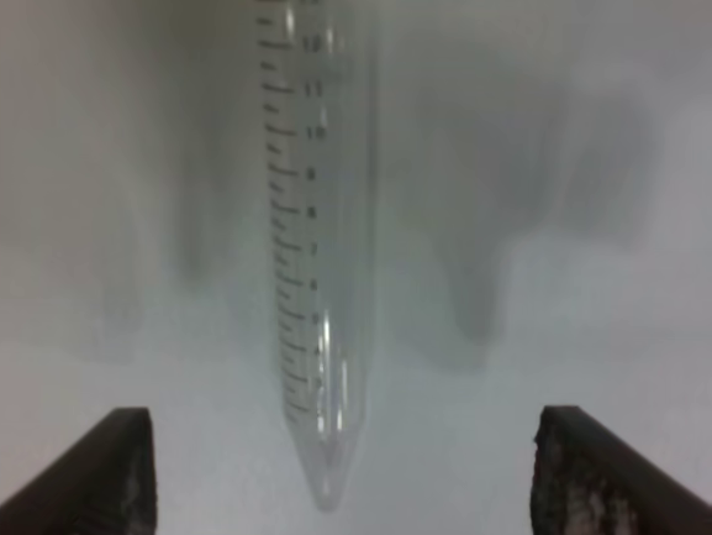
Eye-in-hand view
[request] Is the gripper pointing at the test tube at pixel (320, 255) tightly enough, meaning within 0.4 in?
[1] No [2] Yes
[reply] [1] No
